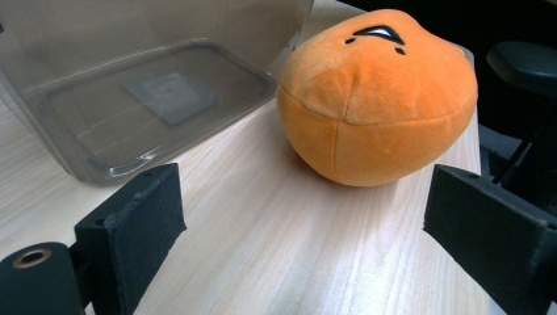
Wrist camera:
**Question:** Could you tell me the width of the orange plush toy @ (377, 99)? Use centimeters.
**Answer:** I'd estimate 12.0 centimeters.

**Question:** Please report the distance between the lens and the orange plush toy @ (377, 99). Use centimeters.
**Answer:** Estimated at 13.9 centimeters.

**Question:** How far from the orange plush toy @ (377, 99) is the tabletop @ (263, 242)? Use centimeters.
**Answer:** Just about 10.5 centimeters.

